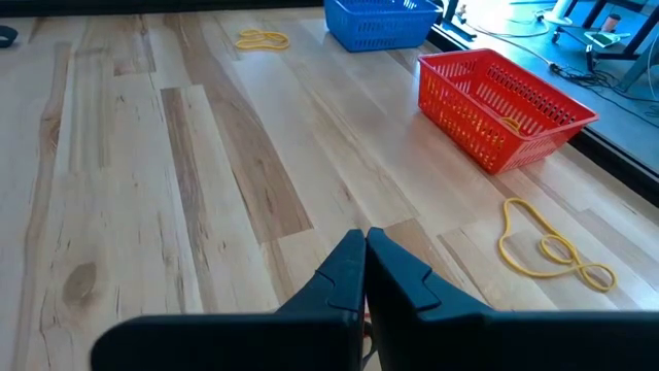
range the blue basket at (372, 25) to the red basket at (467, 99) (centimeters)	21.1
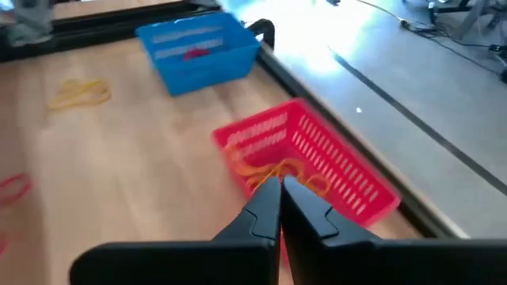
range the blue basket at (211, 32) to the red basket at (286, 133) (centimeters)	23.5
